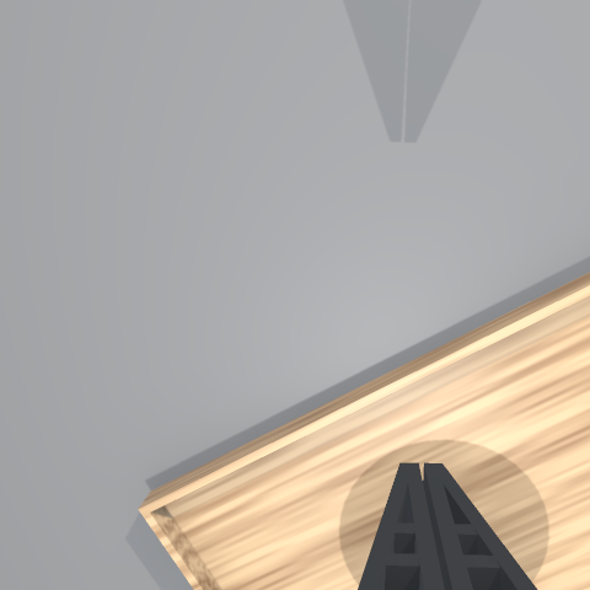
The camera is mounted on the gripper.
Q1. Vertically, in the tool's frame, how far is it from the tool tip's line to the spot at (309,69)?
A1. Up: 8.9 cm

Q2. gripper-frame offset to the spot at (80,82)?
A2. Left: 11.1 cm, up: 8.5 cm and forward: 13.1 cm

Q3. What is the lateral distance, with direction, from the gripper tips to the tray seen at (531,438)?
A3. Right: 5.4 cm

